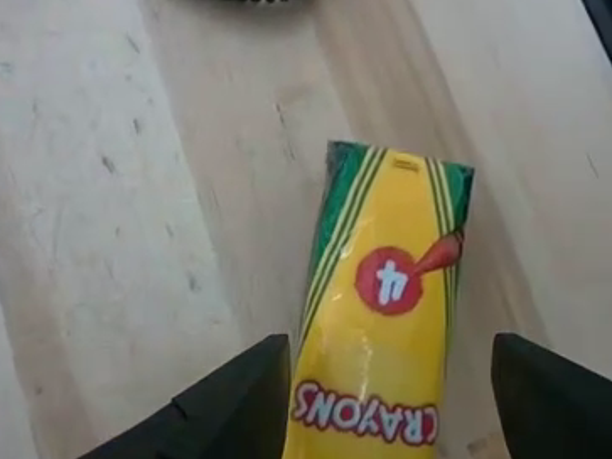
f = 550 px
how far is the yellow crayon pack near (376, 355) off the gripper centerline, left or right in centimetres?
0.4 to the left
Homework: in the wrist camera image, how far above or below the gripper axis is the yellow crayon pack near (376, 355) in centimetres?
0.2 down
